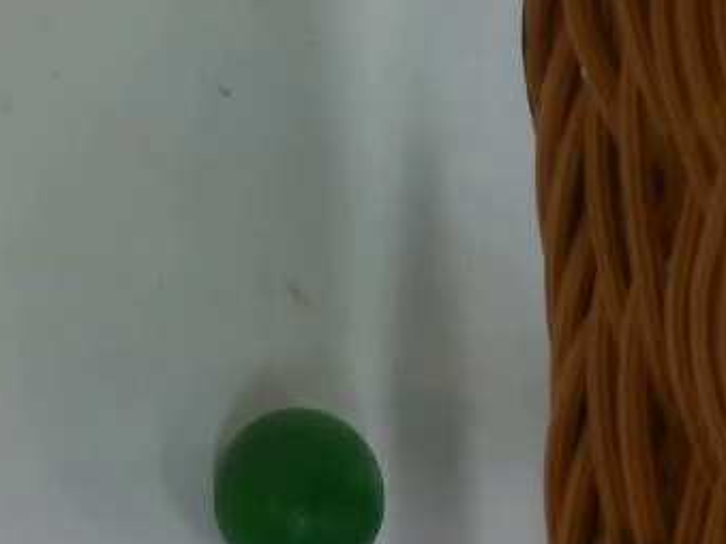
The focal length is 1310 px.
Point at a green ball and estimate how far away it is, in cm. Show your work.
Pixel: (296, 491)
Edges: (213, 496), (384, 496)
Size in pixels = 384 − 213 = 171 px
Actual size ≈ 4.3 cm
Distance = focal length × actual size / size in pixels = 1310 × 4.3 / 171 = 32.9 cm
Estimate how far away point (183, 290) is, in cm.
34.9
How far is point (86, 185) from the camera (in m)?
0.341
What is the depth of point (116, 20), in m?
0.352
